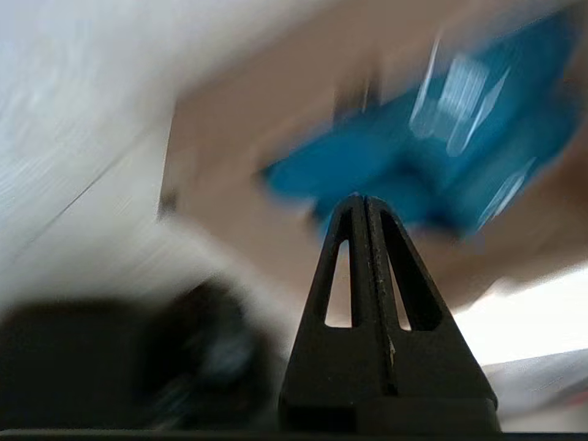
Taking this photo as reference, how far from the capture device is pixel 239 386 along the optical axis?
1.723 feet

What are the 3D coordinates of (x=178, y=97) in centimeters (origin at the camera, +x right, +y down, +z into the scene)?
(-10.8, -11.6, 38.7)

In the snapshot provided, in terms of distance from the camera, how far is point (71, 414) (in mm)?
442

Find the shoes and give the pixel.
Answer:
(425, 141)

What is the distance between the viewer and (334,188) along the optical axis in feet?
1.33

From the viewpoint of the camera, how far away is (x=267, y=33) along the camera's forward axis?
34.9cm

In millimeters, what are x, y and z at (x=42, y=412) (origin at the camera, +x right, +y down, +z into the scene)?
(-265, 204, 439)

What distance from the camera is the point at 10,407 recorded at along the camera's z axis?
44.1 centimetres

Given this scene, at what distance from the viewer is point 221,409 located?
512 mm

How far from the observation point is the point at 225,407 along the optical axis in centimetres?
51.5

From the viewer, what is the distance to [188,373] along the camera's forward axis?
504 mm
